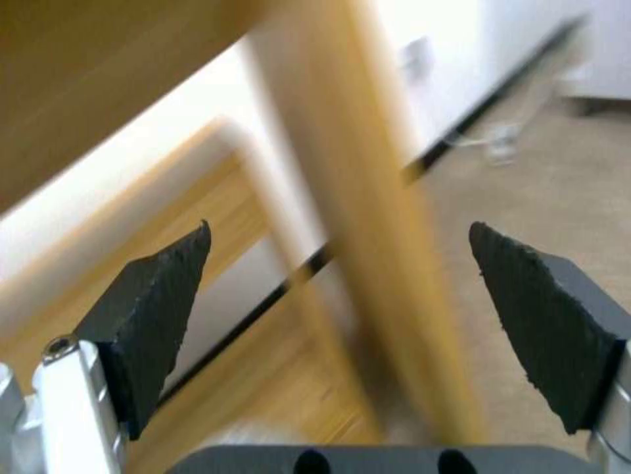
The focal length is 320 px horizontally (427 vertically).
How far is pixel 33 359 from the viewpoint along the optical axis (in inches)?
12.87

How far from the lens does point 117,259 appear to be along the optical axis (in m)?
0.337

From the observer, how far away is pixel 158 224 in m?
0.347

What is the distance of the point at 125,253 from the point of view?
0.339 meters

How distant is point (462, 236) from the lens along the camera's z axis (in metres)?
0.823

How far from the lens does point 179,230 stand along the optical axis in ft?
1.173

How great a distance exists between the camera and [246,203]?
0.380 metres

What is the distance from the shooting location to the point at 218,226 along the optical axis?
1.224ft

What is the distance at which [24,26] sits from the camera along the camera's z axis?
236 mm
